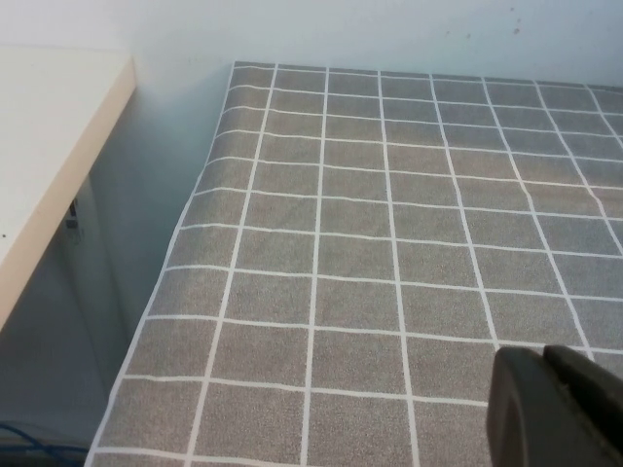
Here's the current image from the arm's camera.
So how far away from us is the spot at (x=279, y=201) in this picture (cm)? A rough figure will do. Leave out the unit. 42
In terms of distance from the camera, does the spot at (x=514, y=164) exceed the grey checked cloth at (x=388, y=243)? Yes.
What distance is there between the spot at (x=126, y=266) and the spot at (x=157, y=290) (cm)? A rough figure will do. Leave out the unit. 43
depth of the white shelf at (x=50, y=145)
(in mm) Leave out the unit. 449
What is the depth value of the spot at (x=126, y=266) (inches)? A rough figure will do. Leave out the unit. 30
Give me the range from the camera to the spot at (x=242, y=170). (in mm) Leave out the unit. 449
